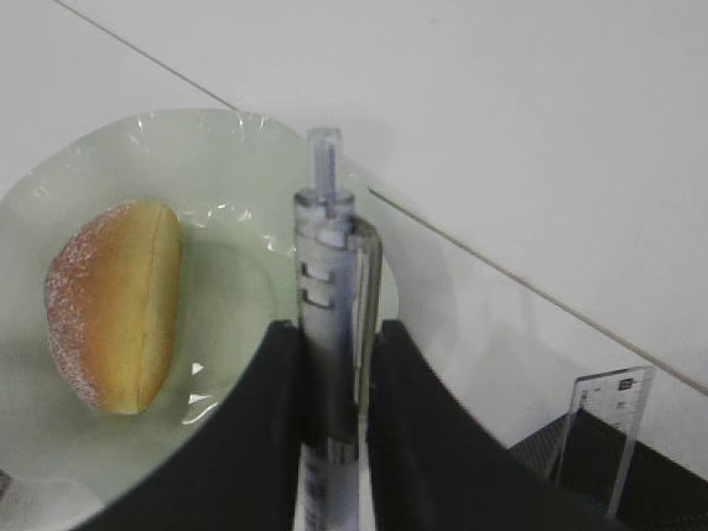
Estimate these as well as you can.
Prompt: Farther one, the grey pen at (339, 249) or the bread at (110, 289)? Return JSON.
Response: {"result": "bread"}

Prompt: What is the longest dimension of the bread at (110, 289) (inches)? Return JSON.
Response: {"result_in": 4.2}

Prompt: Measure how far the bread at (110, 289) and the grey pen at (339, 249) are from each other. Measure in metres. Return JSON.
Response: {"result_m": 0.228}

